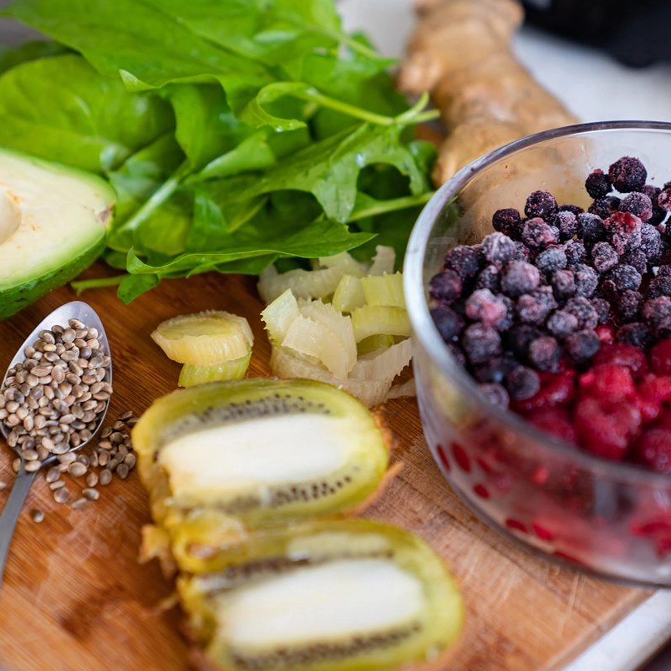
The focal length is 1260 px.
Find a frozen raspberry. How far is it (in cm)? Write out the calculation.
Pixel: (606, 427)
Edges: (574, 416), (635, 436)
Span in the image = √((635 − 574)² + (436 − 416)²) = 64 px
Real span ≈ 1.6 cm
Depth = focal length × real span / span in the image = 1260 × 1.6 / 64 = 31.5 cm
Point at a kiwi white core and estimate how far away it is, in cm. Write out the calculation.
Pixel: (320, 605)
Edges: (216, 621), (420, 589)
Span in the image = √((420 − 216)² + (621 − 589)²) = 206 px
Real span ≈ 4.9 cm
Depth = focal length × real span / span in the image = 1260 × 4.9 / 206 = 30.0 cm
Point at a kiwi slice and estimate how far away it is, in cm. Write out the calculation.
Pixel: (322, 616)
Edges: (190, 627), (460, 604)
Span in the image = √((460 − 190)² + (627 − 604)²) = 271 px
Real span ≈ 6.4 cm
Depth = focal length × real span / span in the image = 1260 × 6.4 / 271 = 29.8 cm
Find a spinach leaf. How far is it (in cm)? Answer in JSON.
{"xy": [73, 114], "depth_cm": 42.5}
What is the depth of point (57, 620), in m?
0.32
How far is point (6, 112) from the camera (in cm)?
42.9
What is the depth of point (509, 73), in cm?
46.1
